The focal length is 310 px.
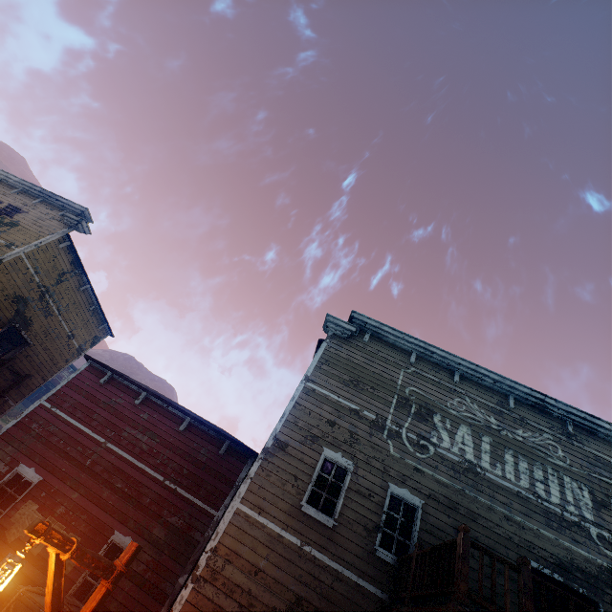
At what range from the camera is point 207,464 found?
1079 centimetres

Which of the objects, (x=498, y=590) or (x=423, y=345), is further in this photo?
(x=423, y=345)

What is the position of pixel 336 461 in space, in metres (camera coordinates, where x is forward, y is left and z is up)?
(8.73, -0.86, -4.44)

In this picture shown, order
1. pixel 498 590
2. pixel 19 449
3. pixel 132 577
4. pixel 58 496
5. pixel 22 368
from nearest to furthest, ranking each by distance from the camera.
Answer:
pixel 498 590
pixel 132 577
pixel 58 496
pixel 19 449
pixel 22 368

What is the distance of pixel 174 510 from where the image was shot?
383 inches

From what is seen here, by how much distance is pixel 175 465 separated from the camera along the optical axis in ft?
34.8

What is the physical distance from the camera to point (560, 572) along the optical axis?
7715mm

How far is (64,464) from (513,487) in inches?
557

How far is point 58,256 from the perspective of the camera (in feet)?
51.2

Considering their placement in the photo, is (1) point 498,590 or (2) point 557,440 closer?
(1) point 498,590

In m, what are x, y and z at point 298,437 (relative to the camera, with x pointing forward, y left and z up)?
(9.05, 0.21, -3.89)

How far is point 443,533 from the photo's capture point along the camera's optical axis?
26.0 feet

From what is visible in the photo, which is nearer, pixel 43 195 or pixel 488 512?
pixel 488 512

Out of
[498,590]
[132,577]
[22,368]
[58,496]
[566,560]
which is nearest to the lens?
[498,590]

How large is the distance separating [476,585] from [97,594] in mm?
8029

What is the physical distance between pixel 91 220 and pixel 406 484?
63.8 feet

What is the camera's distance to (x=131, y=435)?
11.1 meters

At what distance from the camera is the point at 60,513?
363 inches

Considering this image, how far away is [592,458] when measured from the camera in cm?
1009

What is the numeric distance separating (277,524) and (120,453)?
6.50 metres

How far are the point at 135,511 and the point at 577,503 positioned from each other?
13.3 meters

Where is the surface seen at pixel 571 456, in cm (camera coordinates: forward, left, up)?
(1003, -870, -494)

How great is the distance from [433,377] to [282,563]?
25.0 ft
